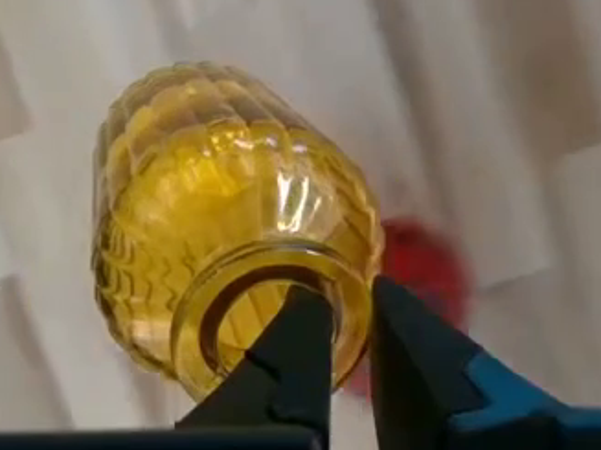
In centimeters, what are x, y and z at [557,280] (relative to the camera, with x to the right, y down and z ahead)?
(12.2, 2.6, 28.6)

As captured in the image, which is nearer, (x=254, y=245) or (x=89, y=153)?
(x=254, y=245)

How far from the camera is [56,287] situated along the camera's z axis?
0.319 meters

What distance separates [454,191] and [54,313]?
219 millimetres

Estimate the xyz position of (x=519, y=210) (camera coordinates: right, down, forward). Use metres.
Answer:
(0.104, -0.007, 0.284)

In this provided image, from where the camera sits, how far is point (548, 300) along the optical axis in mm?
288

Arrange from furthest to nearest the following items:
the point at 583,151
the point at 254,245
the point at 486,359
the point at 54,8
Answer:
the point at 54,8 → the point at 583,151 → the point at 254,245 → the point at 486,359

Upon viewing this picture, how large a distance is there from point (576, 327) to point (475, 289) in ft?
0.167

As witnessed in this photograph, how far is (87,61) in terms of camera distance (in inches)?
11.79

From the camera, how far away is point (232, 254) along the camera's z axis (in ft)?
0.329

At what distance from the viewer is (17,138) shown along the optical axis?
0.310m

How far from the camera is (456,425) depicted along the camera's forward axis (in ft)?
0.194

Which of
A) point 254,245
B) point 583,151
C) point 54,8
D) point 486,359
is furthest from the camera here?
point 54,8

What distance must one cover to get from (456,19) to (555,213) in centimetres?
10.2

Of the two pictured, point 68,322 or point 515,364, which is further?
point 68,322

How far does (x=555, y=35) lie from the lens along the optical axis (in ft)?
0.888

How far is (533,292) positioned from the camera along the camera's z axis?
0.946 ft

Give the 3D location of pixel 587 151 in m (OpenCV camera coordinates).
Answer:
(0.133, -0.034, 0.276)

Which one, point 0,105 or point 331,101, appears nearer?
point 331,101

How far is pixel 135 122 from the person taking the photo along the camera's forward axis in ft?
0.416

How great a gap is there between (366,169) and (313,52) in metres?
0.062

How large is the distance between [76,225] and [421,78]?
0.192 meters

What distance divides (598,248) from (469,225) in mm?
60
